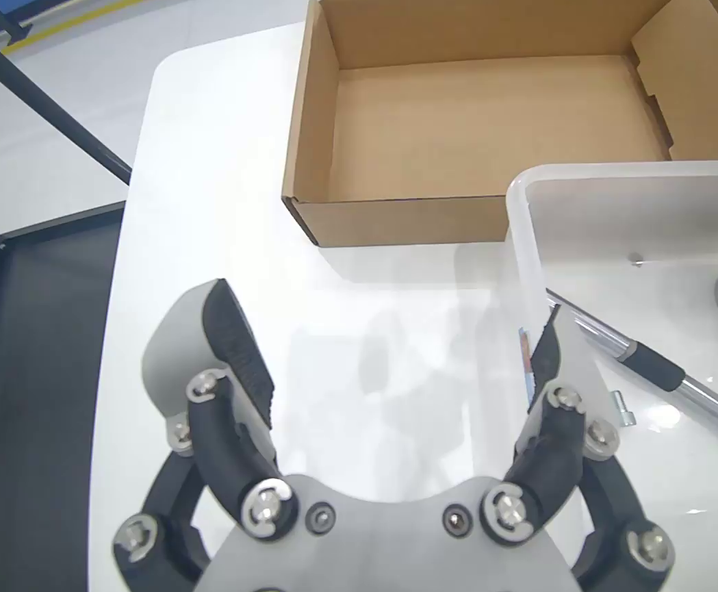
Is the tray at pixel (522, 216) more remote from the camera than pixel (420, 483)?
nope
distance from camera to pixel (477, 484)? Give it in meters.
0.064 m
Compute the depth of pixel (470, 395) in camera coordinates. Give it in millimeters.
220 mm
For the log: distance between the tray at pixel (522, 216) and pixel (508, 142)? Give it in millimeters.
173 mm
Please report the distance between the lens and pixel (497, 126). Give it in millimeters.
291 mm
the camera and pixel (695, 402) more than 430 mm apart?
nope
